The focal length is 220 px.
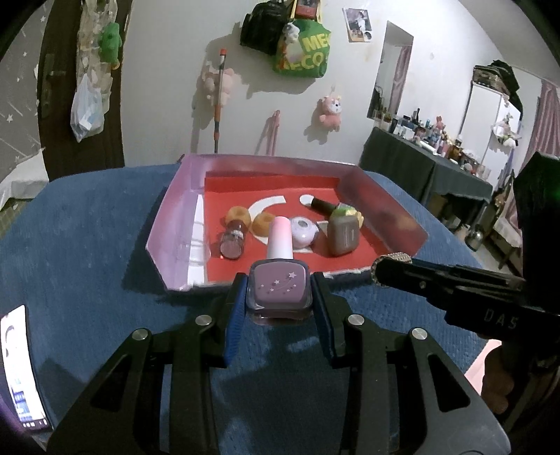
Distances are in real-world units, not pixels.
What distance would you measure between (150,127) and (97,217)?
1.220m

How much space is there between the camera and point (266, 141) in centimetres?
140.2

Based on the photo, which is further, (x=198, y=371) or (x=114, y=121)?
(x=114, y=121)

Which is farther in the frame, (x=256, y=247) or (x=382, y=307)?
(x=256, y=247)

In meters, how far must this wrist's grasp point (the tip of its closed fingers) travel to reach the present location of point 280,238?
0.028

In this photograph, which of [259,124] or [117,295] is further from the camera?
[259,124]

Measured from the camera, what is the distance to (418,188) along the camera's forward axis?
1.089 m

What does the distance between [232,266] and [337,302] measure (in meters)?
0.169

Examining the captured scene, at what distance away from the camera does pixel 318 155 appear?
1.542 m

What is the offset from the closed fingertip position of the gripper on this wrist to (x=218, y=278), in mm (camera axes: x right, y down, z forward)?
(-63, 24, 90)

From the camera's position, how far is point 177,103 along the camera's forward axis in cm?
110.4

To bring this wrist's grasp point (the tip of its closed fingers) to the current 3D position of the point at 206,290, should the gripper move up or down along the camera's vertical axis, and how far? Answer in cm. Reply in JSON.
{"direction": "down", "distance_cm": 2.6}

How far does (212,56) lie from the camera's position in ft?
3.163

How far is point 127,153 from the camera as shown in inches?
47.18

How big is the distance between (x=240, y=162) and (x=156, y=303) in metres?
0.253

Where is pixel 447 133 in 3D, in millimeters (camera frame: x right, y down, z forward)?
(1722, -911, 1541)

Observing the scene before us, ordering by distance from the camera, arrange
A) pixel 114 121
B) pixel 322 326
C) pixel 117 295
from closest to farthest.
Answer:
pixel 322 326
pixel 117 295
pixel 114 121

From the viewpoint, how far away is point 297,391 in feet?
0.454

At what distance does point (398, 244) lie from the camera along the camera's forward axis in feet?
0.949

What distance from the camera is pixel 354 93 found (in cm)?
127.2

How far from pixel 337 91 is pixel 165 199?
57.87 inches

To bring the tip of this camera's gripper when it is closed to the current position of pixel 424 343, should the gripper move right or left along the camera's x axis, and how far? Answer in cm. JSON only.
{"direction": "right", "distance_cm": 5.4}

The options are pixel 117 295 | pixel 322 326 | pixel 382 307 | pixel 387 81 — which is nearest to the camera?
pixel 322 326

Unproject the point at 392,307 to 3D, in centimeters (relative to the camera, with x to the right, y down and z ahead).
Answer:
(13.7, 10.0, 22.0)

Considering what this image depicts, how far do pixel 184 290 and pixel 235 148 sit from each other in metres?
1.353

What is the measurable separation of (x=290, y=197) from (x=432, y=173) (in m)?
1.084

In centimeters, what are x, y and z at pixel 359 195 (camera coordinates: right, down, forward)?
(15.4, -5.4, 38.4)
